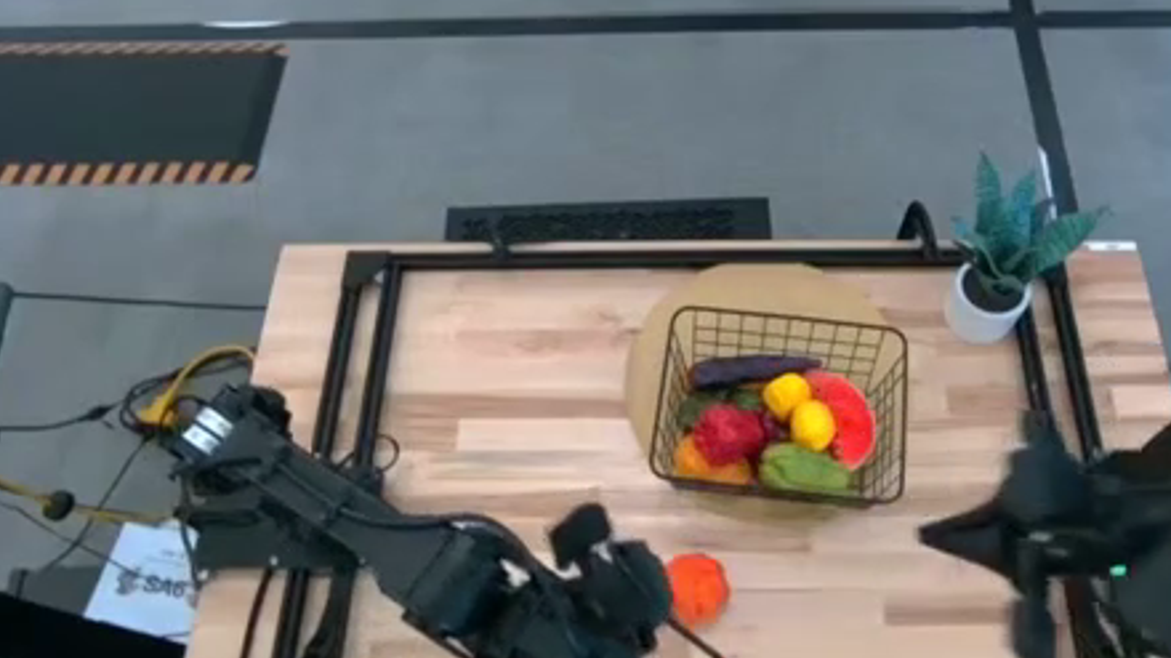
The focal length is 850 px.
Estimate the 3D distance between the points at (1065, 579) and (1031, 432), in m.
0.102
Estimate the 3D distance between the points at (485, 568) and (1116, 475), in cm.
65.6
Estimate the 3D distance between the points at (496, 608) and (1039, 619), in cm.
36.5
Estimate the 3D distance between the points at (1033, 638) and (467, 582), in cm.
35.9
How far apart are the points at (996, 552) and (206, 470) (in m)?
0.563
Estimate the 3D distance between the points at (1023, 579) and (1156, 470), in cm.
36.8
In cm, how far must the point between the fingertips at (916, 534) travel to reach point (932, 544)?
1.5
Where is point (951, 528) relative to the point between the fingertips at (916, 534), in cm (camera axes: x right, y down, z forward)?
2.1, -0.7, -1.7
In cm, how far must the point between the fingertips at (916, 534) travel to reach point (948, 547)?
2.8
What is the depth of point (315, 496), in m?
0.587
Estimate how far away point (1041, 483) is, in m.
0.510
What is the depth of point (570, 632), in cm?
57.1
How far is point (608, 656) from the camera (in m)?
0.566
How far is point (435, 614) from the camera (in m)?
0.548
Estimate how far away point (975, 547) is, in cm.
58.4
